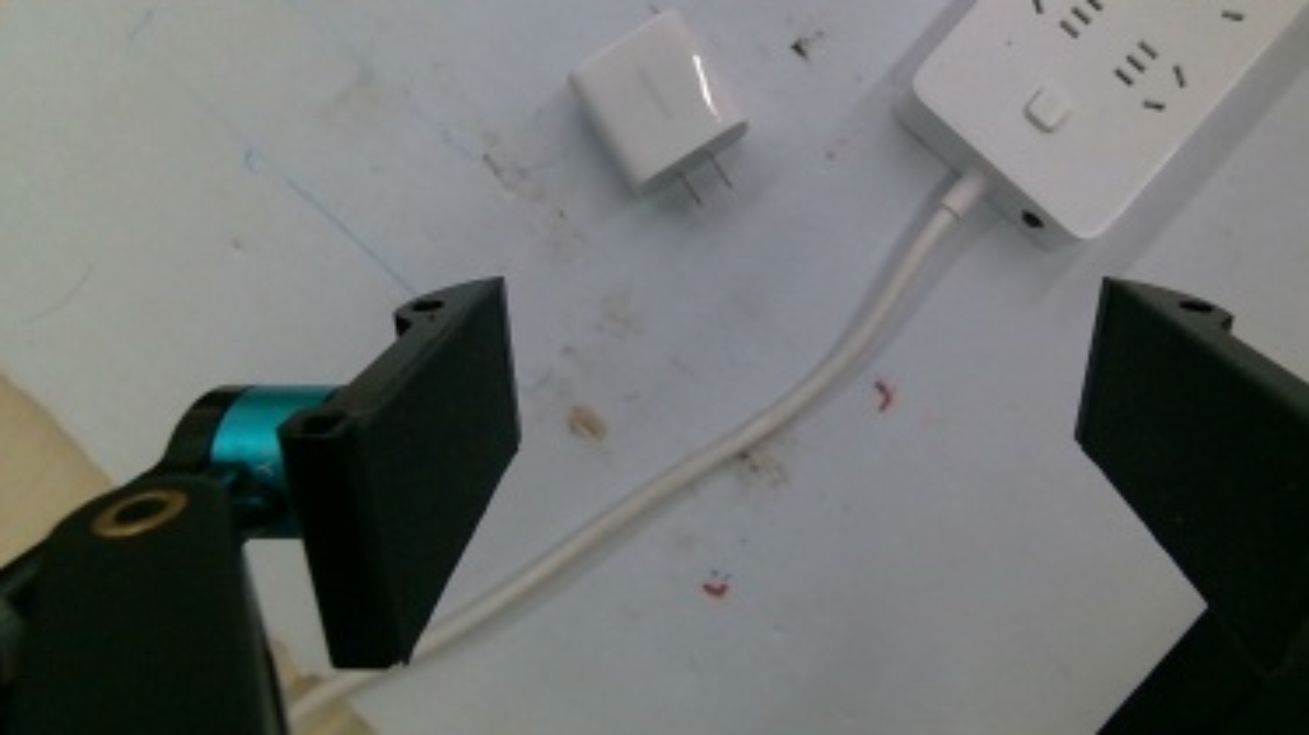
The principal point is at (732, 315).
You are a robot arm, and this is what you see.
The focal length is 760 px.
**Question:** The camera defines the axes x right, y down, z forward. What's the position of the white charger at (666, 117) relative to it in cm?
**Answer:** [-2.3, -6.9, 26.4]

